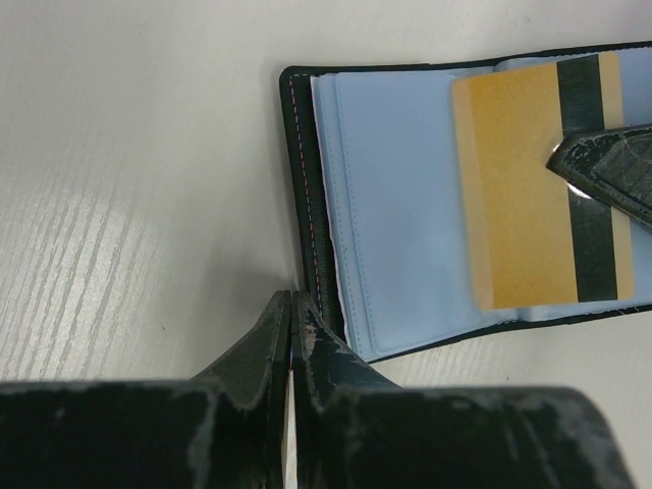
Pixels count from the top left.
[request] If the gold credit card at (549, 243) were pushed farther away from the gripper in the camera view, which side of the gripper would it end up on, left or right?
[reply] right
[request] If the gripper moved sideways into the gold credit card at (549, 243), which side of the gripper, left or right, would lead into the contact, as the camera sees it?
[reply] right
